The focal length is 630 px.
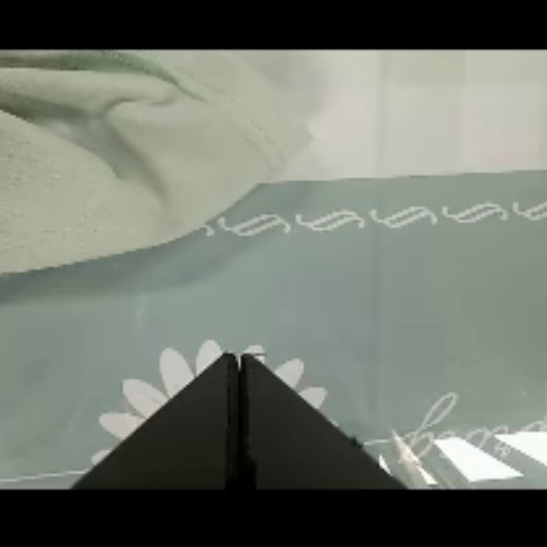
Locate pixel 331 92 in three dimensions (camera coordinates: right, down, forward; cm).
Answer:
(2.5, -7.9, 27.6)

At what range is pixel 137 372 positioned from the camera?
0.287 meters

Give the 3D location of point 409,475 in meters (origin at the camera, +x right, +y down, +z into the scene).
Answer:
(0.071, 0.105, 0.331)

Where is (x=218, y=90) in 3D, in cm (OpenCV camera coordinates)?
(-2.3, -7.7, 26.5)

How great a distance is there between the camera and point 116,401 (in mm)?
288

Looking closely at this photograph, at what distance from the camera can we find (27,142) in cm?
25.0

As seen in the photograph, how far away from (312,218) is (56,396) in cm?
14.2

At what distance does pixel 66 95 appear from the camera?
25.2 centimetres

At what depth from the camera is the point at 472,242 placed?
30.9 centimetres

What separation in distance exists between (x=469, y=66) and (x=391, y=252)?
9.0cm

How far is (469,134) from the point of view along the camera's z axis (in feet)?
0.968

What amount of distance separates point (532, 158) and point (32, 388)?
10.08 inches

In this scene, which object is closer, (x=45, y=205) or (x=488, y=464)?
(x=45, y=205)

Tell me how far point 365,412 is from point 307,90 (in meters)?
0.158

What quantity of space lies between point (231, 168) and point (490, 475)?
0.216 metres

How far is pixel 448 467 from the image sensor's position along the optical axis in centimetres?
33.5

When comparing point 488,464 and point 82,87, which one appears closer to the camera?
point 82,87

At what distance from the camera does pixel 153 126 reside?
263 millimetres

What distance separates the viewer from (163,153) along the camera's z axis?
0.875 ft

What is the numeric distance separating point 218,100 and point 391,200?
0.301ft
